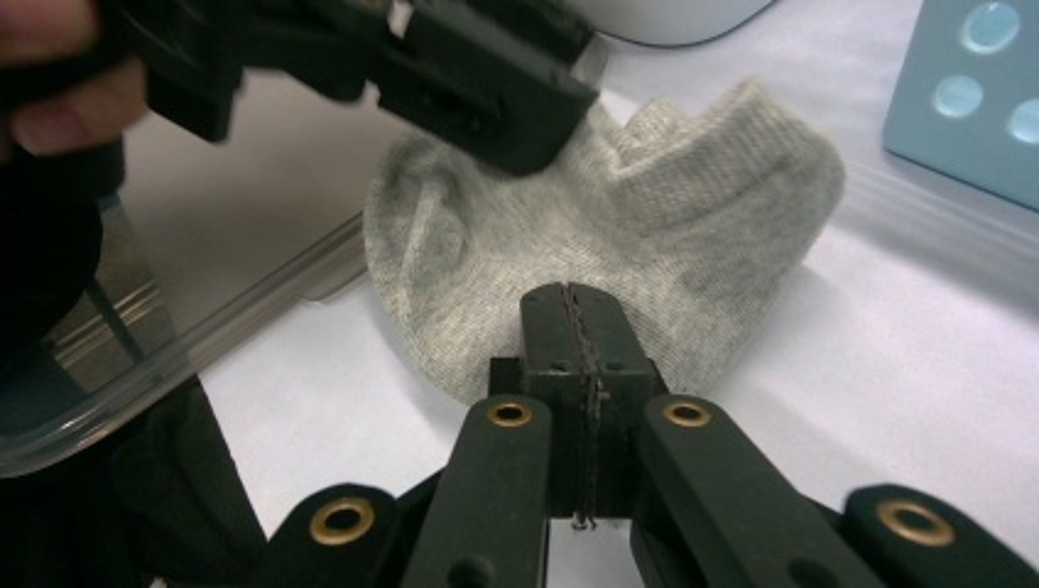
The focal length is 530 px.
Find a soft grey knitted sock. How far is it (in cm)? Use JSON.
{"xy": [672, 214], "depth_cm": 9.3}
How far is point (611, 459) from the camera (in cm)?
7.3
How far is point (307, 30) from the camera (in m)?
0.088
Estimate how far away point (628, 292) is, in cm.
9.8
